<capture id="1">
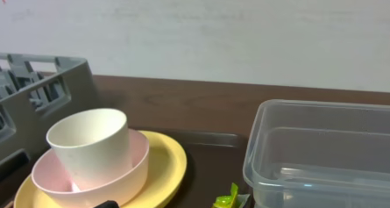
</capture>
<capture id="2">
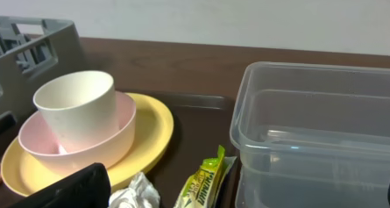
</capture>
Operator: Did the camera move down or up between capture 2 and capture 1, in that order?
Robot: up
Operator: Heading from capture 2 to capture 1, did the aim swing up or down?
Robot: up
